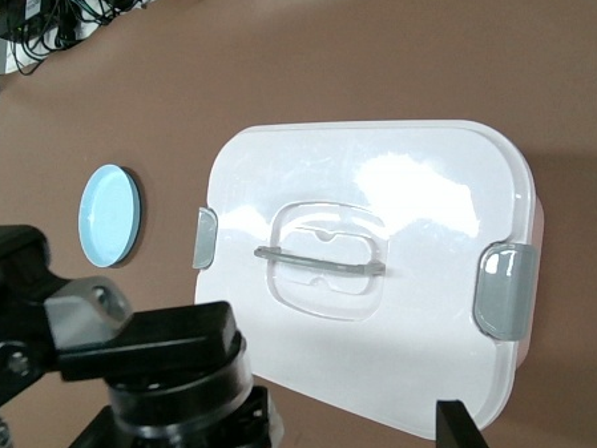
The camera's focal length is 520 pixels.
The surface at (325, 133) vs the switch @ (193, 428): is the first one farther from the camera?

Yep

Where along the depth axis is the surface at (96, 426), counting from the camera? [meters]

~0.137m

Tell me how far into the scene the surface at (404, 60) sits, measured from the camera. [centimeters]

~57.8cm

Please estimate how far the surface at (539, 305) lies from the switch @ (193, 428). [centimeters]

~43.2cm

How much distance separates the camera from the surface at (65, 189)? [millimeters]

~1057mm

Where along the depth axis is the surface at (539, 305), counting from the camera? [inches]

~18.4in

